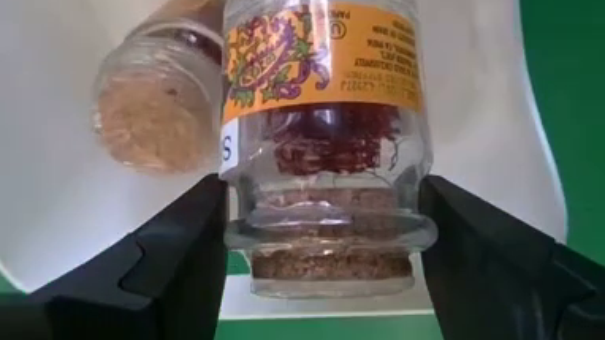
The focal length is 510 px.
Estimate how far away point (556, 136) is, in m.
0.17
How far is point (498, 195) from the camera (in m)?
0.19
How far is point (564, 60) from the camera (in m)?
0.16
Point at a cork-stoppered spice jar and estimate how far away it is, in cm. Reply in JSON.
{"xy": [327, 122], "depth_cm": 8.7}
